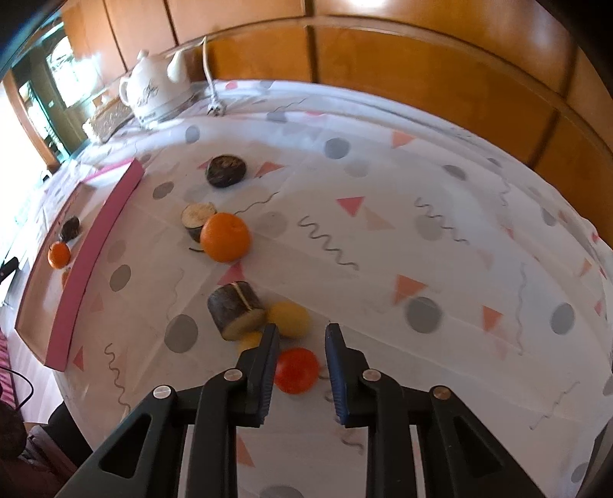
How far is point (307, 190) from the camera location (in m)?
0.23

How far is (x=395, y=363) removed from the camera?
0.14 metres

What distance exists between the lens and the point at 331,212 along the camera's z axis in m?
0.21

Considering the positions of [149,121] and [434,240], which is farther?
[149,121]

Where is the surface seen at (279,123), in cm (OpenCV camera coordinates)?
(-2.7, -18.4, 26.0)

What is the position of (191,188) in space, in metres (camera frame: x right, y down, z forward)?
(-0.126, -0.090, 0.239)

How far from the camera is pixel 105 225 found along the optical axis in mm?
210

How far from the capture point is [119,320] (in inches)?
6.57

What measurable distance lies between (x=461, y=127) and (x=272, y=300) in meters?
0.35

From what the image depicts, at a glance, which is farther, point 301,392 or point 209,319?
point 209,319

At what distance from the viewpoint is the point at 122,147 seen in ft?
1.14

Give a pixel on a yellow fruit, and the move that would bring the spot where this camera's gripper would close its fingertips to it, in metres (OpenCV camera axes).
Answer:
(289,318), offset (-0.008, -0.004, 0.017)

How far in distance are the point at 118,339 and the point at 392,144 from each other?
340 mm

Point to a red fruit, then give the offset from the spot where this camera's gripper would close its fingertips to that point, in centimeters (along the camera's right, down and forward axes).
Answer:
(301,370), offset (-0.1, 2.4, -0.1)

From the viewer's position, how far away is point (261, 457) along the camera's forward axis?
11.5 centimetres

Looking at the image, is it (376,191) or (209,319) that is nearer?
(209,319)

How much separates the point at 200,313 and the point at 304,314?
0.08 meters

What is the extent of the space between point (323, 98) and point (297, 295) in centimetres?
31.3

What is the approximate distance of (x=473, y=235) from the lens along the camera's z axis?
183 millimetres
